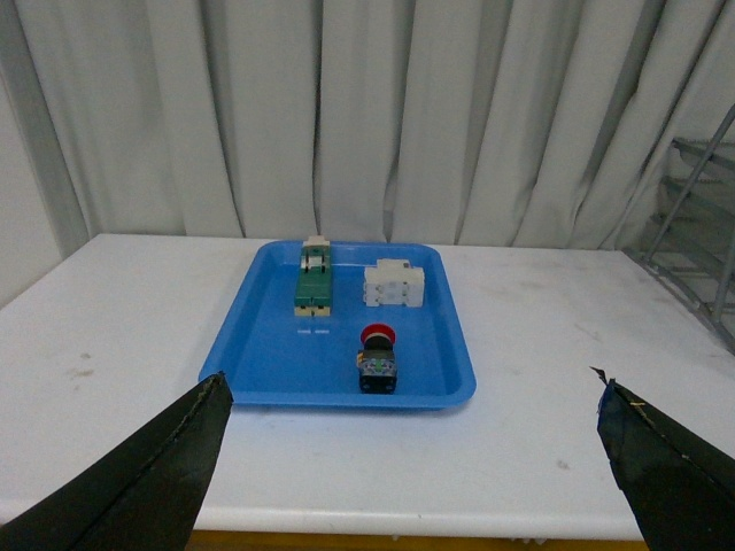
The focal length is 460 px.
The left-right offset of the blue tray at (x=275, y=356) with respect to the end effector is 109 mm left.
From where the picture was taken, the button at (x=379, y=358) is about 456 mm away.
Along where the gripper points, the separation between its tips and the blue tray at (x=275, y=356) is 318 mm.
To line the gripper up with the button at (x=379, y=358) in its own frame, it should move 4 mm right and 224 mm down.
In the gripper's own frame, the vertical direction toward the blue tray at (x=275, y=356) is down.
